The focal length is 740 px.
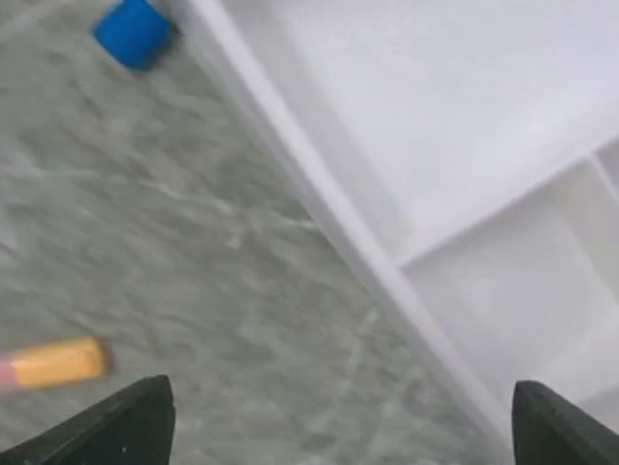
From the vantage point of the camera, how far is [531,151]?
217mm

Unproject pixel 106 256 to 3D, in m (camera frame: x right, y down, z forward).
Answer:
(-0.113, 0.014, 0.422)

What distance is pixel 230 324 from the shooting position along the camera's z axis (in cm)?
43.2

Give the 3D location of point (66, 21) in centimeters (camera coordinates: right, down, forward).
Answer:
(-12.6, -10.9, 40.7)

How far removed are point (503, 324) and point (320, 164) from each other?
0.079 m

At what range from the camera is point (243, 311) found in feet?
1.417

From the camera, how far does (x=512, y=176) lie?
214 mm

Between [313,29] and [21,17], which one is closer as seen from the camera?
[313,29]

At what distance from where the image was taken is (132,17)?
1.260 ft

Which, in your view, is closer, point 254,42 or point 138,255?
point 254,42

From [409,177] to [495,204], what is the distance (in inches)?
1.11

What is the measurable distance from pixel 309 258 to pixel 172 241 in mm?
78

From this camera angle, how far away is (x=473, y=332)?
226mm

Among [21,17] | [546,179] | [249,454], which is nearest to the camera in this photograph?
[546,179]

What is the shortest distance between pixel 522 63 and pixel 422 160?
0.040 meters

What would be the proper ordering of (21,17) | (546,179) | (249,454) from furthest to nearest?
(249,454) > (21,17) > (546,179)

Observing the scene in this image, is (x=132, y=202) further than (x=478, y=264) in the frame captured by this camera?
Yes

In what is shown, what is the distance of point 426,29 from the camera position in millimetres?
215

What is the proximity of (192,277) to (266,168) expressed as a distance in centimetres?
7.5

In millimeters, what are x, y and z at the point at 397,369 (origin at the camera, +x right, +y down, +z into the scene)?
(54, 84, 444)

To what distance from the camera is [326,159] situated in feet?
0.688

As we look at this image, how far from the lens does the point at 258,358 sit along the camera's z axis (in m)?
0.435

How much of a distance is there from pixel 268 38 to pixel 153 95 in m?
0.218
